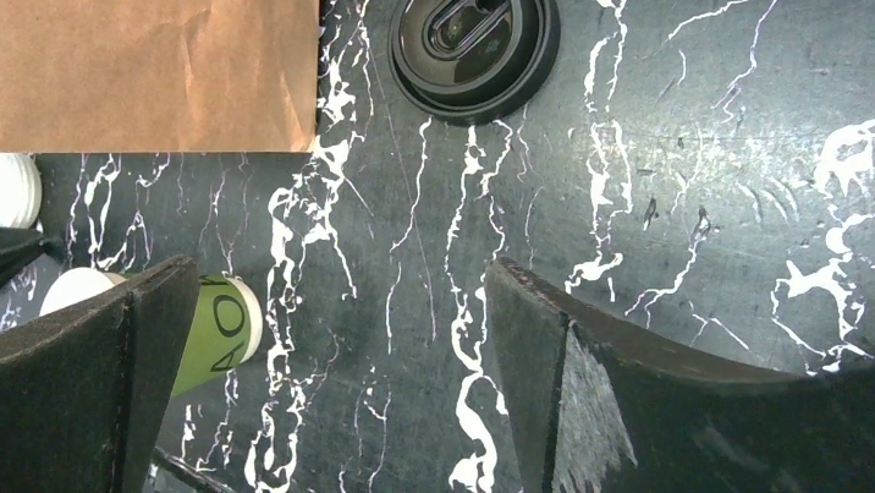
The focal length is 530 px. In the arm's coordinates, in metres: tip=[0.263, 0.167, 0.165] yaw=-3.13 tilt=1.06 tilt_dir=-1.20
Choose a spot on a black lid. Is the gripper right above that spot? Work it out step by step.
Black lid: at (473, 37)
Going straight down, the gripper lands at: (503, 256)
Error right in the image ≈ -0.001 m
Error up in the image ≈ 0.108 m
Image right, in the arm's axes = (cos(yaw), sin(yaw)) = (cos(-3.13), sin(-3.13)) = (-1.000, -0.012)
Image up, in the arm's axes = (-sin(yaw), cos(yaw)) = (0.012, -1.000)
Move = error right * image right + error up * image up = -0.001 * (-1.000, -0.012) + 0.108 * (0.012, -1.000) = (0.002, -0.108) m
Goal = tip + move = (0.263, 0.167) + (0.002, -0.108) = (0.265, 0.059) m
Distance to move = sqrt(0.002^2 + (-0.108)^2) = 0.108 m
Lined up (within 0.02 m)? 0.108 >= 0.02, so no
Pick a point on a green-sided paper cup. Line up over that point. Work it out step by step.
Green-sided paper cup: at (225, 333)
Going straight down, the gripper lands at: (503, 256)
Error right in the image ≈ -0.163 m
Error up in the image ≈ -0.046 m
Image right, in the arm's axes = (cos(yaw), sin(yaw)) = (cos(-3.13), sin(-3.13)) = (-1.000, -0.012)
Image up, in the arm's axes = (-sin(yaw), cos(yaw)) = (0.012, -1.000)
Move = error right * image right + error up * image up = -0.163 * (-1.000, -0.012) + (-0.046) * (0.012, -1.000) = (0.162, 0.048) m
Goal = tip + move = (0.263, 0.167) + (0.162, 0.048) = (0.425, 0.215) m
Distance to move = sqrt(0.162^2 + 0.048^2) = 0.169 m
Already lined up (within 0.02 m)? 0.169 >= 0.02, so no
